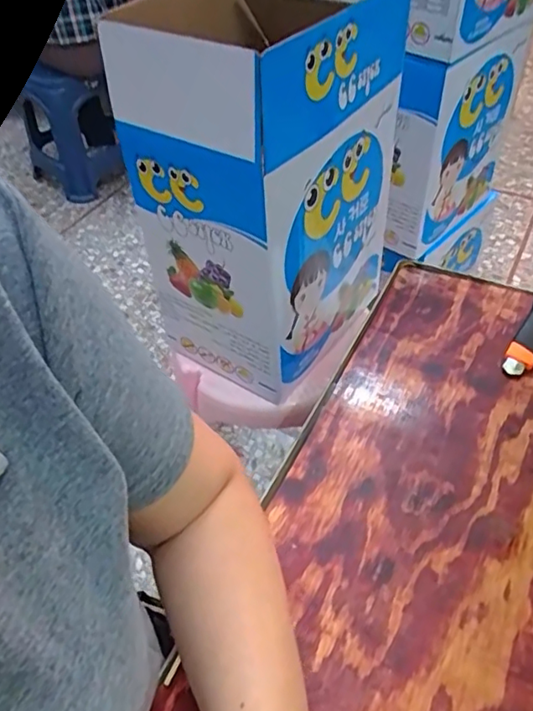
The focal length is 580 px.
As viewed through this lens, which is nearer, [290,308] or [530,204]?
[290,308]

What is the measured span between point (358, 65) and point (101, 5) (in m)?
1.585

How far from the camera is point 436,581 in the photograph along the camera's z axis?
465 mm

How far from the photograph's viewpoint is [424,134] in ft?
3.392

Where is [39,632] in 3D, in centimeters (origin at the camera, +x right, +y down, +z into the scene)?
(-8.5, 10.4, 21.5)

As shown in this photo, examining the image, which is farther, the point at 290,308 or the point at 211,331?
the point at 211,331

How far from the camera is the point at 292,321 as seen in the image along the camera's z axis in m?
0.764

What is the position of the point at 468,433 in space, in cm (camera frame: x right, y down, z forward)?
(19.6, 7.6, 56.1)

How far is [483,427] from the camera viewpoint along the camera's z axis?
0.564 m

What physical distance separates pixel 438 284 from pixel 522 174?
173.4 centimetres

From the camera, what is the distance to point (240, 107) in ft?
1.848

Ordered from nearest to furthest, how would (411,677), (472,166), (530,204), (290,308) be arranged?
(411,677), (290,308), (472,166), (530,204)

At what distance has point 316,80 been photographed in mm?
595

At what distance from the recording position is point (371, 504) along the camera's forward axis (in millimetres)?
510

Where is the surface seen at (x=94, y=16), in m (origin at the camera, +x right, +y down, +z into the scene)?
(-0.556, -1.096, 1.858)

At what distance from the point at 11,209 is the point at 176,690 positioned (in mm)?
355

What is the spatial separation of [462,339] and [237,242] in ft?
0.918

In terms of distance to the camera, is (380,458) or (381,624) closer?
(381,624)

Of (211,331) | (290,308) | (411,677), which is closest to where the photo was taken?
(411,677)

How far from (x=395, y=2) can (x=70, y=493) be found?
0.706 m

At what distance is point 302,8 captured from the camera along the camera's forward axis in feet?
2.296

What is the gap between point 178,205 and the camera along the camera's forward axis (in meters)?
0.703

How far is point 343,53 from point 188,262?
308 millimetres
